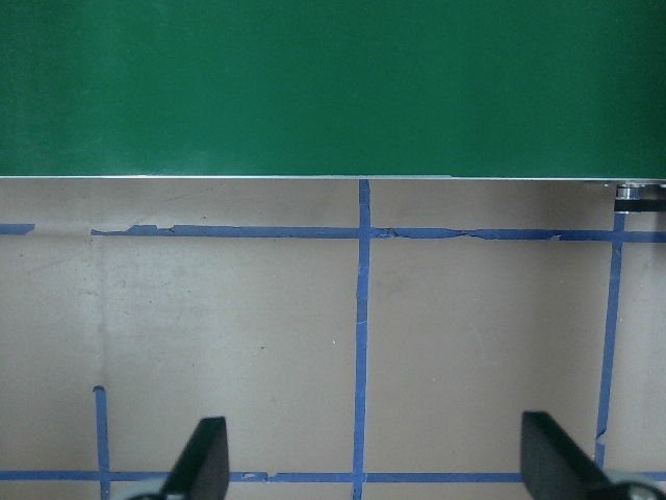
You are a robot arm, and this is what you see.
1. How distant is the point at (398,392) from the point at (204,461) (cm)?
36.3
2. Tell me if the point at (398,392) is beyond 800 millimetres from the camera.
no
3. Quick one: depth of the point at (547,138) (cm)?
36.4
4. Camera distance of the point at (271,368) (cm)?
45.8
